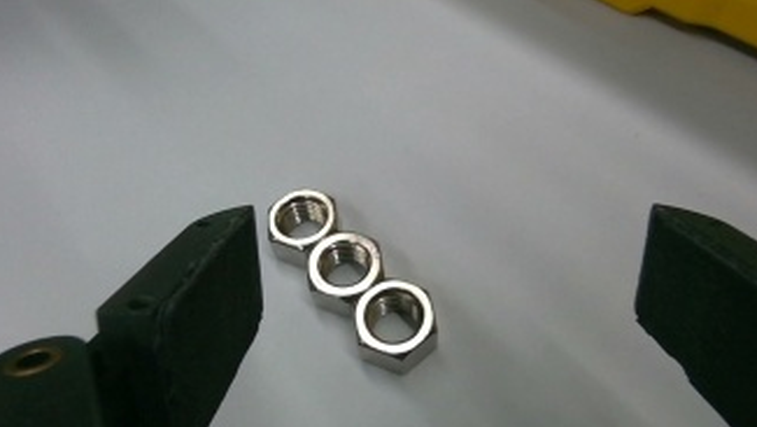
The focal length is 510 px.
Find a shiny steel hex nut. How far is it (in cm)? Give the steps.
Location: (308, 206)
Edge pixels: (274, 250), (325, 196)
Size in the image = √((325 - 274)² + (250 - 196)²) = 74 px
True size ≈ 2.2 cm
Distance = focal length · true size / size in the image = 510 · 2.2 / 74 = 15.2 cm
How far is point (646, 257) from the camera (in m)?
0.095
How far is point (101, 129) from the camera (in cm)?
19.0
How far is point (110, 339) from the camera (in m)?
0.062
